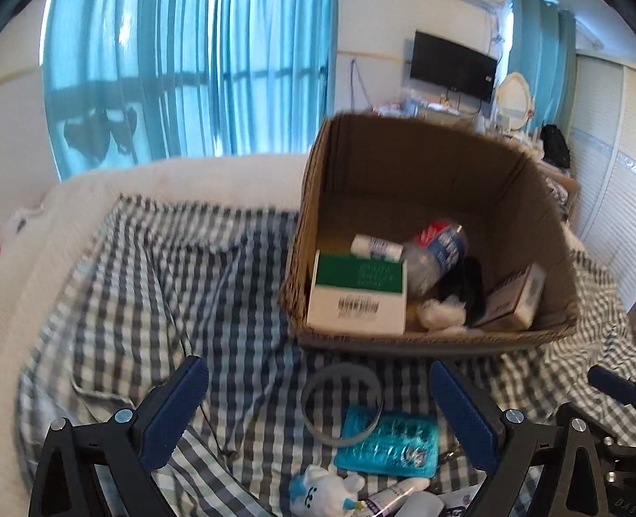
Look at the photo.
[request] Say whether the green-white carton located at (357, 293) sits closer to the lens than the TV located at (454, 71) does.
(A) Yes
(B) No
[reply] (A) Yes
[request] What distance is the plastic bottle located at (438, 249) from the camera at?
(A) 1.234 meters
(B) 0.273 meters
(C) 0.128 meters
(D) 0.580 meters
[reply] (B) 0.273 meters
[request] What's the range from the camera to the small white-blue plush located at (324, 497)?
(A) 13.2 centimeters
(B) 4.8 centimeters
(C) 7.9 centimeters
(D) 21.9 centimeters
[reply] (A) 13.2 centimeters
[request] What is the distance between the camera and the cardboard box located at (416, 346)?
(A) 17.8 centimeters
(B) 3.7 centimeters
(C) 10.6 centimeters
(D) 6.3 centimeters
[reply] (A) 17.8 centimeters
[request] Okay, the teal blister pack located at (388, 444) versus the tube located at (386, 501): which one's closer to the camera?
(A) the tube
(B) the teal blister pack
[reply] (A) the tube
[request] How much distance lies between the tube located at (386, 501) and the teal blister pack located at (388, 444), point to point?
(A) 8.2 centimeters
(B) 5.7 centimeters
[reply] (B) 5.7 centimeters
